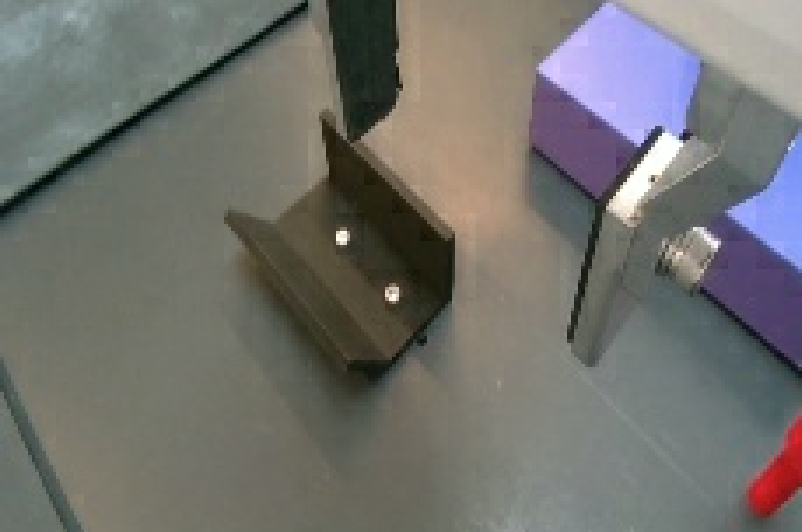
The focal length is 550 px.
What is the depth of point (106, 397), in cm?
32.8
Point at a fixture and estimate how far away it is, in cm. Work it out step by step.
Location: (351, 271)
Endpoints: (298, 202), (424, 328)
Apparent size = √((424 − 298)² + (328 − 202)²) = 178 px
Real size ≈ 11.9 cm
Distance = focal length × real size / apparent size = 550 × 11.9 / 178 = 36.8 cm
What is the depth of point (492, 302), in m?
0.357
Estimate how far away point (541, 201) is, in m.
0.394
